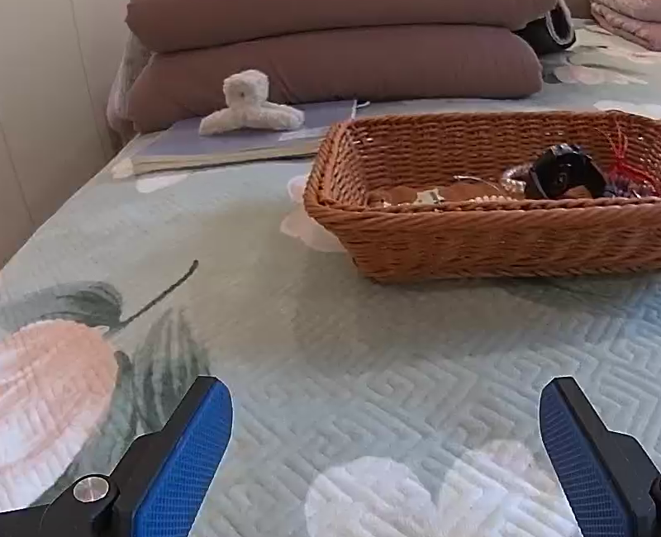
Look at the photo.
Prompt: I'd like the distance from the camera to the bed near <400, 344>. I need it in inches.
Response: About 10.9 in from the camera.

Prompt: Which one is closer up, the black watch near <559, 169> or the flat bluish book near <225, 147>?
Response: the black watch

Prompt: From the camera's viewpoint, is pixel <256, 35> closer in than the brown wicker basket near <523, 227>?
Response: Nope.

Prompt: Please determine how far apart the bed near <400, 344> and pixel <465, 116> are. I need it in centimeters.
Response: I get 22.7 cm.

